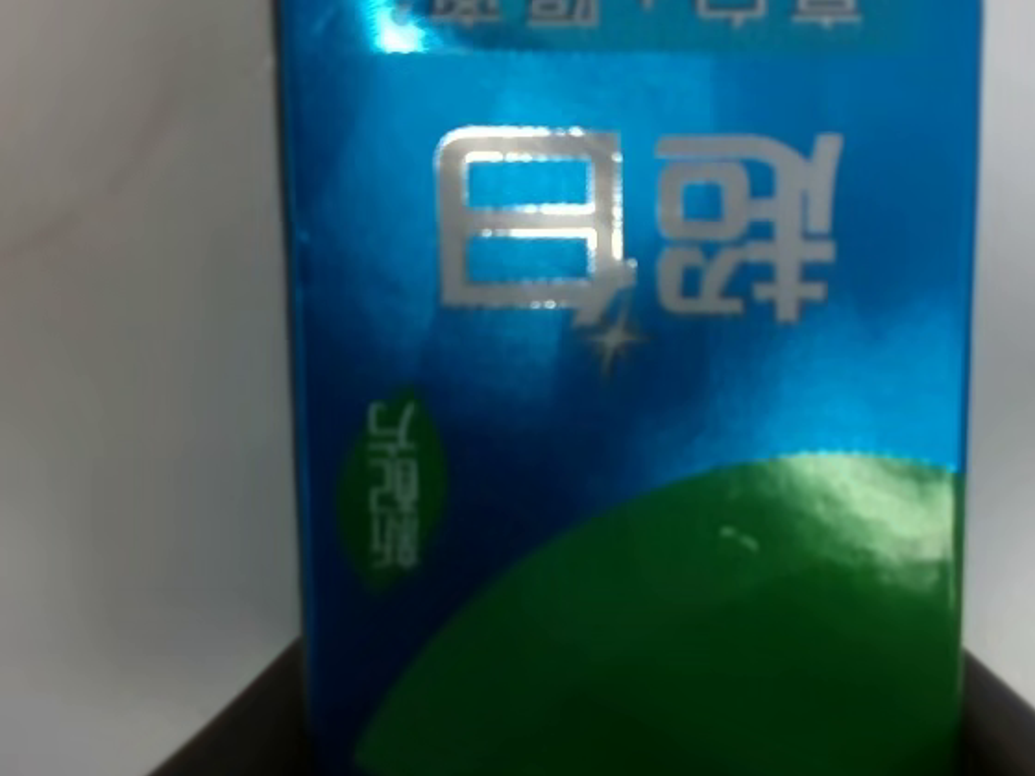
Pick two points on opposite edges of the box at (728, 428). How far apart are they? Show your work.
True span: about 5.1 cm
Edge pixels: (294, 428), (967, 428)
Span in the image = 967 - 294 = 673 px
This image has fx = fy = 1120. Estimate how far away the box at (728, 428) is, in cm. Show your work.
Depth = focal length * true span / span in the image = 1120 * 5.1 / 673 = 8.5 cm
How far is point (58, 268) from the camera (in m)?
0.132
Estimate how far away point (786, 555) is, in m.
0.086
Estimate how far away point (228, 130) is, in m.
0.131
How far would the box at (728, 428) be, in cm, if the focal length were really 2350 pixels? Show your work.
Depth = focal length * true span / span in the image = 2350 * 5.1 / 673 = 17.8 cm
